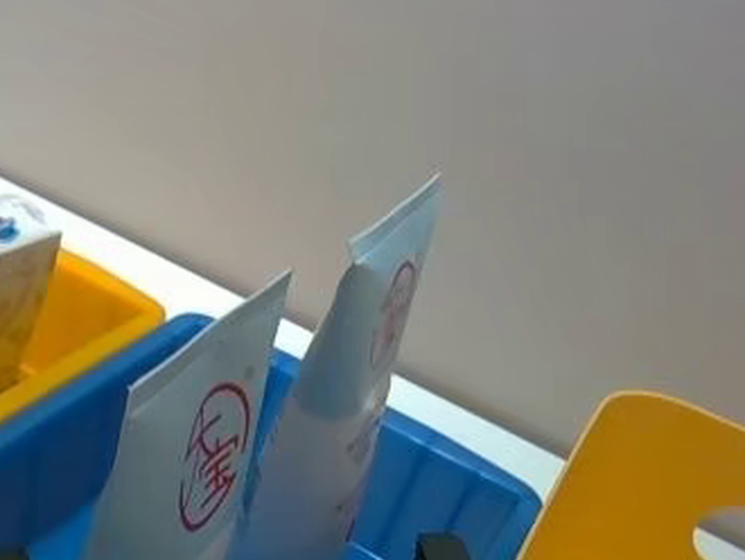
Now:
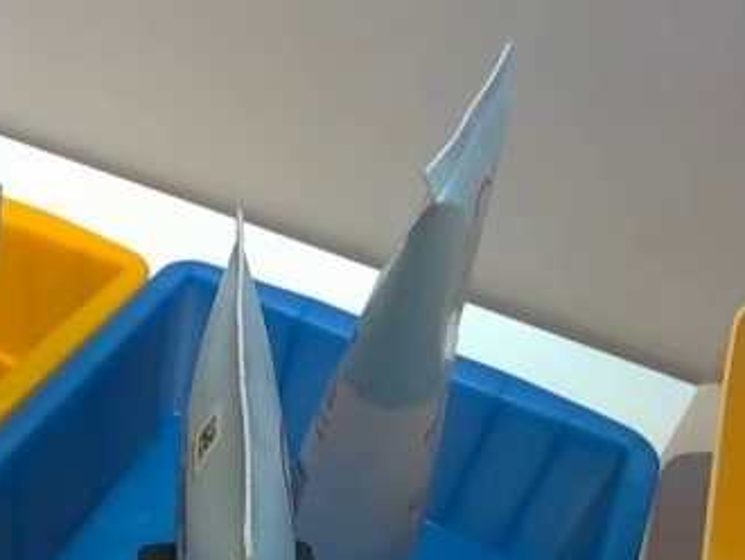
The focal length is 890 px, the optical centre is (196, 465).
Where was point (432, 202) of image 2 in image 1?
[352, 262]
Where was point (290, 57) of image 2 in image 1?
[308, 171]
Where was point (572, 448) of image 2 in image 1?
[479, 494]
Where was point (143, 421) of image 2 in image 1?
hidden
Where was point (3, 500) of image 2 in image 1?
[25, 461]
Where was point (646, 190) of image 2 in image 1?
[588, 314]
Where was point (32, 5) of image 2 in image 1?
[105, 104]
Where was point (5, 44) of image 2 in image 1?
[78, 131]
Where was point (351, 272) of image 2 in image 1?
hidden
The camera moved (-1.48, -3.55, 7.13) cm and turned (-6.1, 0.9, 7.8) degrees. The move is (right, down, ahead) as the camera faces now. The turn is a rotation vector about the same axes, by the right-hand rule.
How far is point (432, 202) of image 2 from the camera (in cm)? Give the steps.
Same point in image 1: (352, 262)
Lens distortion: small
With the camera's turn undone = (352, 262) rotated by (6.1, -0.9, -7.8) degrees = (306, 141)
Shift in x = 306 - 432 = -126 px
Pixels from centre = 306 - 196 = 110 px
Depth = (focal length * move right - pixels from centre * move ahead) / shift = (890 * (-1.48) - 110 * 7.13) / (-126) = (-1317.2 - 784.3) / (-126) = -2101.5 / (-126) = 16.7 cm
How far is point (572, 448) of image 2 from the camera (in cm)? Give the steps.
Same point in image 1: (479, 494)
Lens distortion: small
With the camera's turn undone = (479, 494) rotated by (6.1, -0.9, -7.8) degrees = (460, 362)
Shift in x = 460 - 572 = -112 px
Pixels from centre = 460 - 196 = 264 px
Depth = (focal length * move right - pixels from centre * move ahead) / shift = (890 * (-1.48) - 264 * 7.13) / (-112) = (-1317.2 - 1882.32) / (-112) = -3199.52 / (-112) = 28.6 cm
